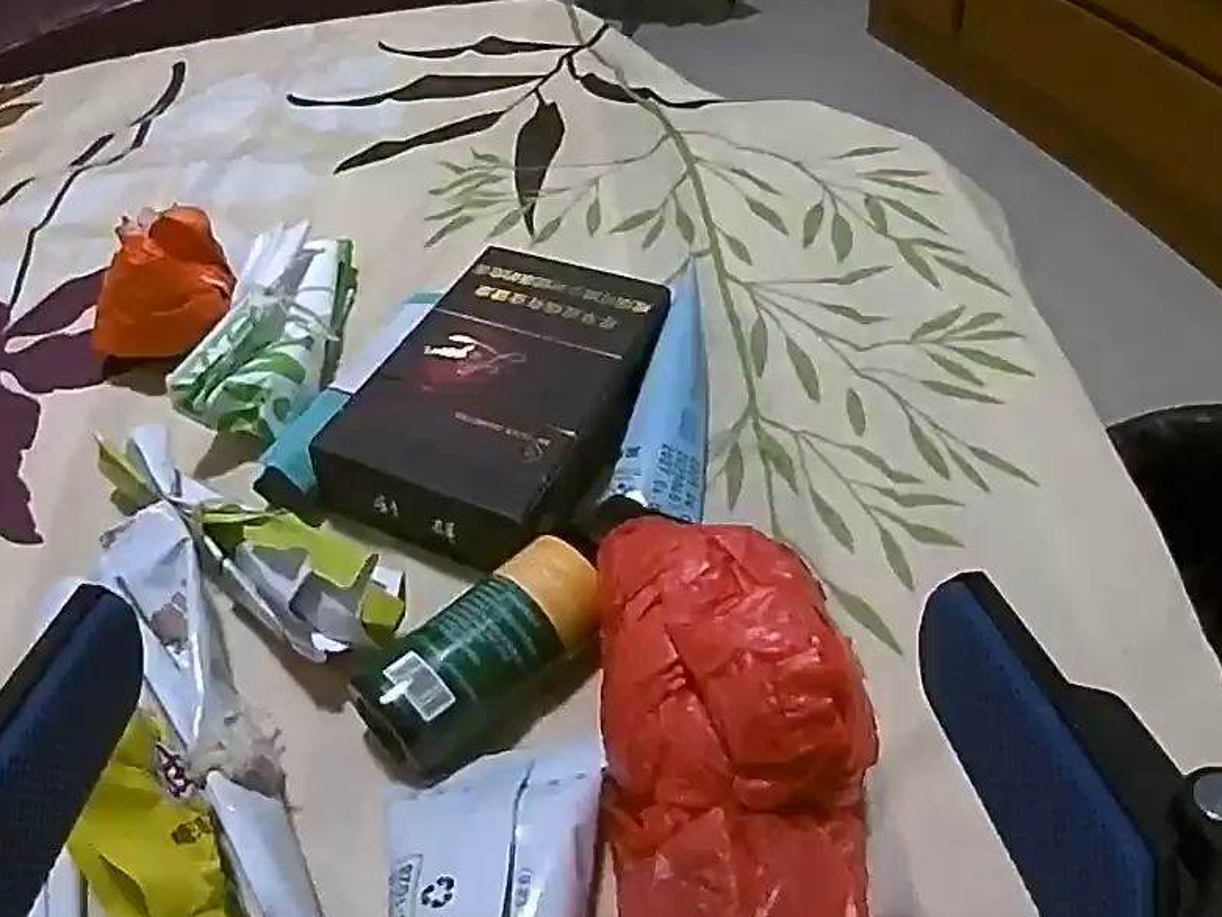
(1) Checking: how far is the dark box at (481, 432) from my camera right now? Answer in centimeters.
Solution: 21.2 centimeters.
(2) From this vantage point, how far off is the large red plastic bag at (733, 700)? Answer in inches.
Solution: 5.3 inches.
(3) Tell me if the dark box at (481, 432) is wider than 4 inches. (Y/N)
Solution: N.
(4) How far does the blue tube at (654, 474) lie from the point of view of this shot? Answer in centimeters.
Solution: 21.3 centimeters.
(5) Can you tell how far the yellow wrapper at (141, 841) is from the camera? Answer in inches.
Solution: 5.6 inches.
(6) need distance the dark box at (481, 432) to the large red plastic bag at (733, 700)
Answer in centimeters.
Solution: 9.4 centimeters.
